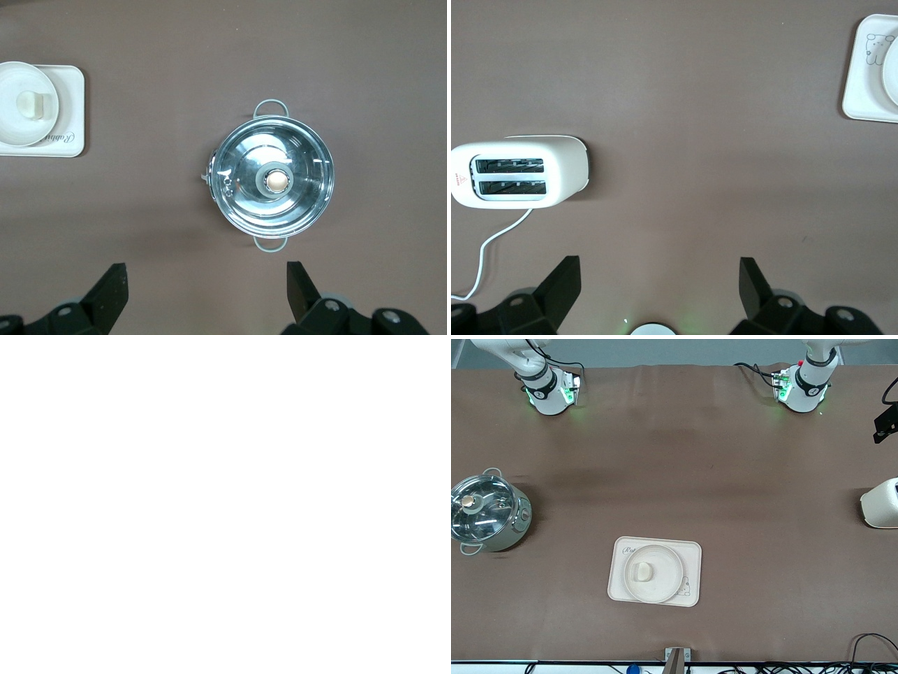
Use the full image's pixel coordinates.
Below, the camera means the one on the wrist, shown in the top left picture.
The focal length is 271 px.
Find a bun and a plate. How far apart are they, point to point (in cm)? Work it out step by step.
Bun: at (31, 105), depth ~ 62.1 cm
Plate: at (14, 125), depth ~ 65.8 cm
Gap in the image plane ~ 8.2 cm
Depth gap = 65.8 - 62.1 = 3.7 cm
Straight-line distance = sqrt(gap in the image plane**2 + depth gap**2) = sqrt(8.2**2 + 3.7**2) = 9.0 cm
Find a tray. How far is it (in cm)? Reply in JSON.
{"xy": [70, 105], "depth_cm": 65.5}
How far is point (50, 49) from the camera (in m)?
0.652
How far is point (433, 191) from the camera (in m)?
0.653
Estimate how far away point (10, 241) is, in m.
0.677
